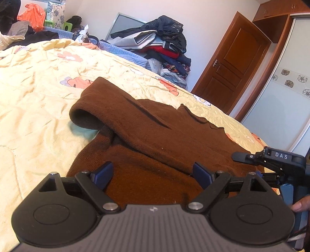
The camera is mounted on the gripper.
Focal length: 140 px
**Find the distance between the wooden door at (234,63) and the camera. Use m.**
roughly 2.133 m

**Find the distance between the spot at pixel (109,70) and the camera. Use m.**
roughly 0.413 m

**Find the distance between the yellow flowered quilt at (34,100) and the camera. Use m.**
roughly 0.164 m

